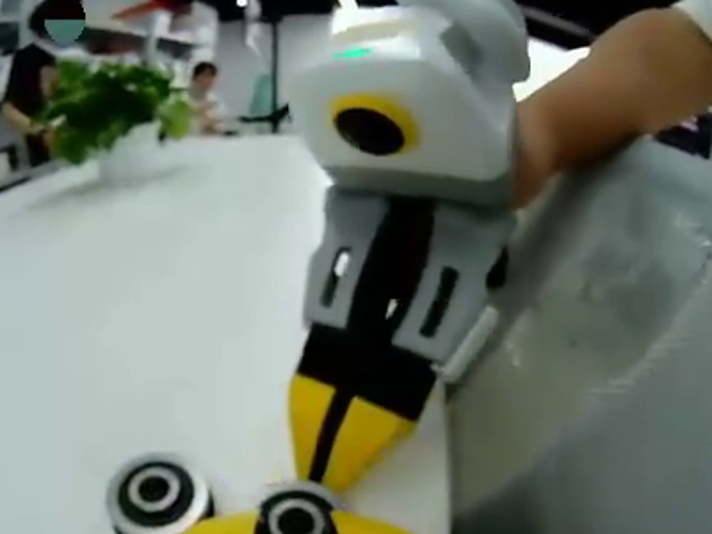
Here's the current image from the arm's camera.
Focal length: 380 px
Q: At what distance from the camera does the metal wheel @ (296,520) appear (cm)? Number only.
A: 10.9
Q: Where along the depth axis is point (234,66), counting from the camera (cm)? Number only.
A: 434.4
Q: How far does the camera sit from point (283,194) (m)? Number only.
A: 0.602
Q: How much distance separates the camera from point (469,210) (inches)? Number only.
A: 5.5
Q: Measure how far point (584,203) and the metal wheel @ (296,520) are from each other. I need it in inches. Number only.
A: 9.3
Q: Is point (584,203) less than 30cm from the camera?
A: yes
